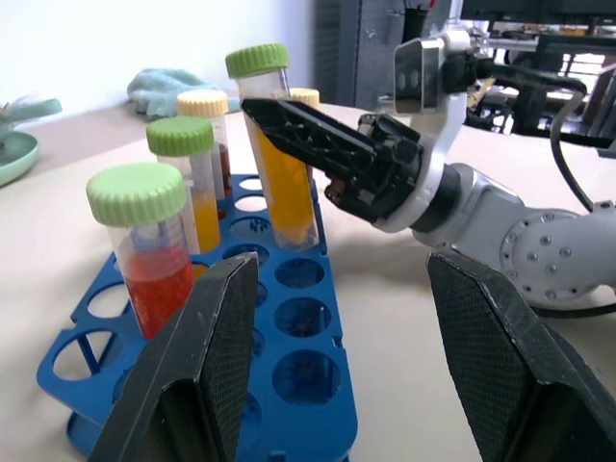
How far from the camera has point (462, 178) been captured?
240 millimetres

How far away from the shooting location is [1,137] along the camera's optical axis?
42.5cm

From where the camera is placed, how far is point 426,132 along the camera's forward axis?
0.22 meters

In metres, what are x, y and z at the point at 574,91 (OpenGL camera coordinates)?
(0.131, 0.070, -0.181)

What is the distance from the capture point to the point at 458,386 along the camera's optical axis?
0.09 metres

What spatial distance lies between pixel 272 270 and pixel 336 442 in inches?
3.99

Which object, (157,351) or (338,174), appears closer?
(157,351)

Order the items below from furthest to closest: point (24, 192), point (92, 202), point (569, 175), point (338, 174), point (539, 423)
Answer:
point (24, 192), point (569, 175), point (338, 174), point (92, 202), point (539, 423)

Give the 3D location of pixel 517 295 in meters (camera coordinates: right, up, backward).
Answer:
(0.041, -0.012, -0.072)

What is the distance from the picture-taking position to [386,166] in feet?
0.68

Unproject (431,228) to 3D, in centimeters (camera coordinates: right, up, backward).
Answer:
(8.2, 0.4, -24.6)

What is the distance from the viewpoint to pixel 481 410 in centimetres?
7.4

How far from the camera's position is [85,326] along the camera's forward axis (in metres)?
0.18

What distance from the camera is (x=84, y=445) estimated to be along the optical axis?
0.554ft

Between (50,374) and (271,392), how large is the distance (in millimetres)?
93

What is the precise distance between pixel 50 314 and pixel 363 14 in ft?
3.66

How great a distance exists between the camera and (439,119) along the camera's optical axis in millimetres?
217

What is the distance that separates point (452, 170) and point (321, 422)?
17.5 cm

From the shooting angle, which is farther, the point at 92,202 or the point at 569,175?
the point at 569,175

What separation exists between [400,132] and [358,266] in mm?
107

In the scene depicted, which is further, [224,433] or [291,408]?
[291,408]

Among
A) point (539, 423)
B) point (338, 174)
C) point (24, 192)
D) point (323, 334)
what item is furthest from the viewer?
point (24, 192)

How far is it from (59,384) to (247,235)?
0.13m
